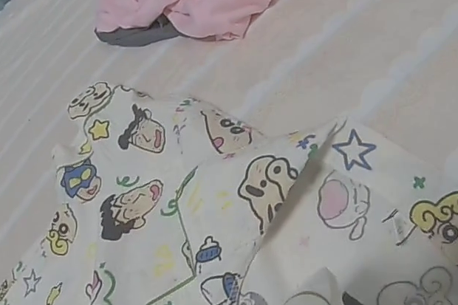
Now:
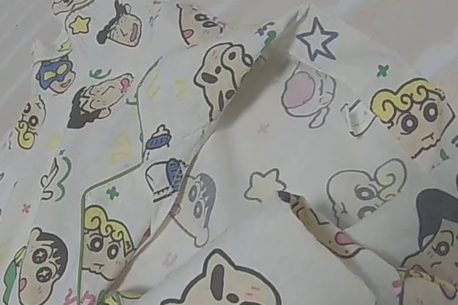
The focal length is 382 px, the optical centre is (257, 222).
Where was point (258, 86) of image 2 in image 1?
[296, 196]
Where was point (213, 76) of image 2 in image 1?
[259, 189]
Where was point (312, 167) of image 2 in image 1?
[359, 280]
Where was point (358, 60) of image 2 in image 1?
[395, 171]
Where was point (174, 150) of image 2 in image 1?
[227, 263]
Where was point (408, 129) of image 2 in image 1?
[450, 238]
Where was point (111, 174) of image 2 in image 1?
[163, 289]
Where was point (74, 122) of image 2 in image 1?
[109, 233]
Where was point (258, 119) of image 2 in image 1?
[297, 230]
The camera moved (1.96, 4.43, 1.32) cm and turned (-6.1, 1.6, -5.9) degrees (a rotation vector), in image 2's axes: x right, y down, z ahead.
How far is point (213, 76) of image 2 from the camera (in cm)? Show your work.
In image 1: (259, 189)
Lens distortion: too large to triangulate
Depth ≈ 21.7 cm
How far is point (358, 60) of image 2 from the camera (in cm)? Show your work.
In image 1: (395, 171)
Lens distortion: too large to triangulate
Depth ≈ 19.4 cm
